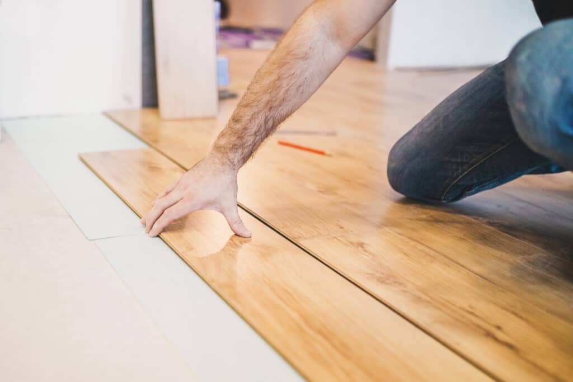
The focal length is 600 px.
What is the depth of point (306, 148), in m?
2.053
